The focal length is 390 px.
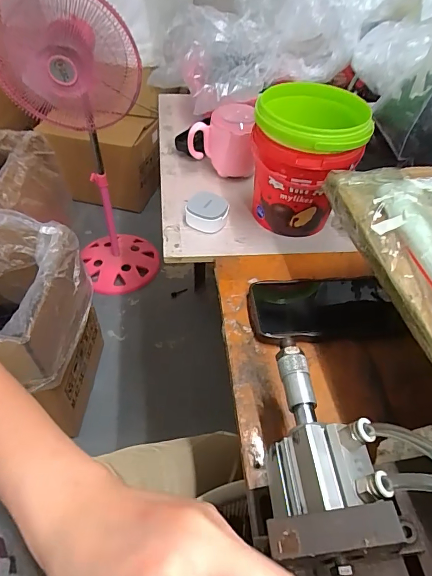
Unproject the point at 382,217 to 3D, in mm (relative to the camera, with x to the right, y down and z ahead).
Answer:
(142, -60, 334)

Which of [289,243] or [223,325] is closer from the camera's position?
[223,325]

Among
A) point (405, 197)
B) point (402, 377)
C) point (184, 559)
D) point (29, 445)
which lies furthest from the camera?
point (402, 377)

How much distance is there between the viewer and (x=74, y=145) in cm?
149.7

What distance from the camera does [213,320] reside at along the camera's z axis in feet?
4.16

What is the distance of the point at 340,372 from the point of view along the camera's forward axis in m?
0.40

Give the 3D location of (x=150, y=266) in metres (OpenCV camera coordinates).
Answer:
(-0.241, -0.078, 1.442)

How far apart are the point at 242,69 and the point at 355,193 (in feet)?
1.14

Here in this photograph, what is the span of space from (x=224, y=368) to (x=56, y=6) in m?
0.98

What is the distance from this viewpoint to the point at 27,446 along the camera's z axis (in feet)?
0.76

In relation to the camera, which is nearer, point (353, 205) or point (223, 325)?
point (353, 205)

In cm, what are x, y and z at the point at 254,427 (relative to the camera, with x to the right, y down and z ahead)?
(3.4, 12.5, 35.3)

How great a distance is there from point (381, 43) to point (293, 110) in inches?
10.15

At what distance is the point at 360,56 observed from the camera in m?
0.64

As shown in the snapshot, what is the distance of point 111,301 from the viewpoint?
1365 mm

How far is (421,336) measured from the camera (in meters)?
0.27

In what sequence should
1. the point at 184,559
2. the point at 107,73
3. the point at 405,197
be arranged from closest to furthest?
the point at 184,559
the point at 405,197
the point at 107,73

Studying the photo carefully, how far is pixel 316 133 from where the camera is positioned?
1.345 ft

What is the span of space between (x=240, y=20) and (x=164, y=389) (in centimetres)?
93.8

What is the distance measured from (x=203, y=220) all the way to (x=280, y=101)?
178mm

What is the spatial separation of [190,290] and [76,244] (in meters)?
0.56

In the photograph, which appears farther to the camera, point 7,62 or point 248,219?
point 7,62

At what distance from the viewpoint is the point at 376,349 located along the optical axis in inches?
15.91
